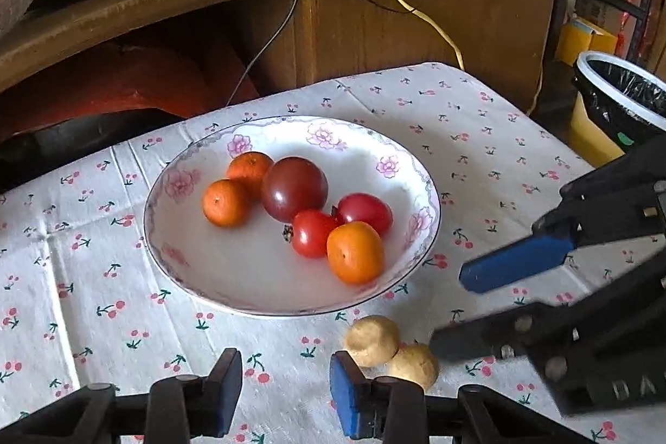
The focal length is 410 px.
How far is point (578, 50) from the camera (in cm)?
69.7
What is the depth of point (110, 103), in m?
0.322
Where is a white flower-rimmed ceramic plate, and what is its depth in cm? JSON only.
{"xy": [174, 236], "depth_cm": 24.3}
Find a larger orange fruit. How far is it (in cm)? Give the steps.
Pixel: (356, 252)
Edge pixels: (355, 221), (355, 286)
Apparent span = 286 − 221 = 65 px
Real span ≈ 3.5 cm
Depth = focal length × real span ÷ apparent span = 410 × 3.5 ÷ 65 = 22.1 cm
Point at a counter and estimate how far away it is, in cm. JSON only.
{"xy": [27, 301], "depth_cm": 23.6}
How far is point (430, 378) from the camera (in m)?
0.183
